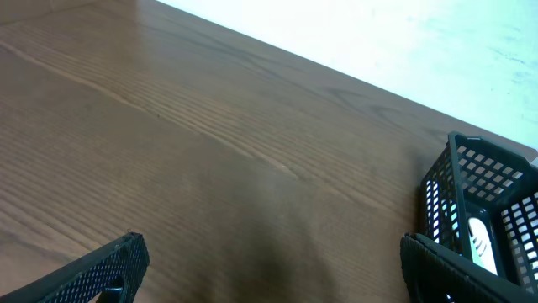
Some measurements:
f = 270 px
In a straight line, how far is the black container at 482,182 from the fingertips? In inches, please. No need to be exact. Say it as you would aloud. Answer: Sixteen inches
